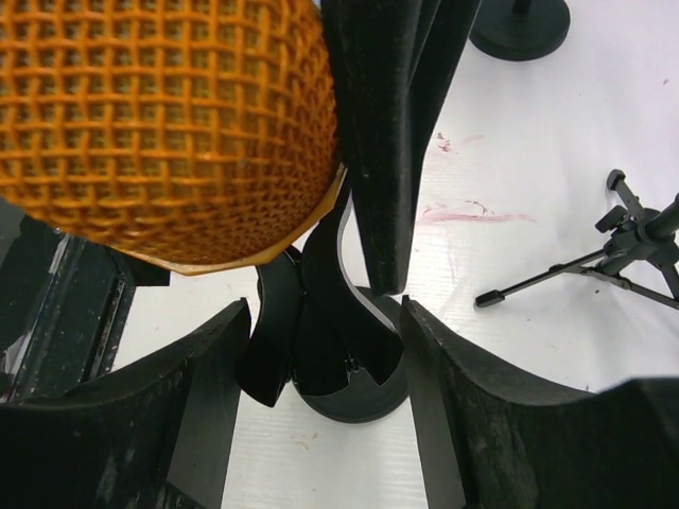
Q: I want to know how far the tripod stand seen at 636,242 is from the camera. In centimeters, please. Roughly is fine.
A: 27
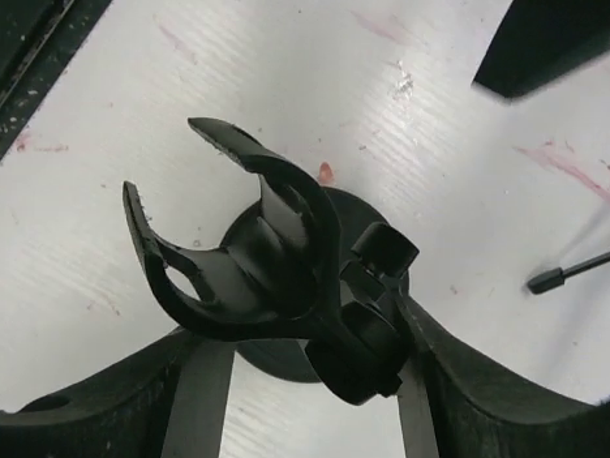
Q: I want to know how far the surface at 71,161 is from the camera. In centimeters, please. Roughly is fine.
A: 30
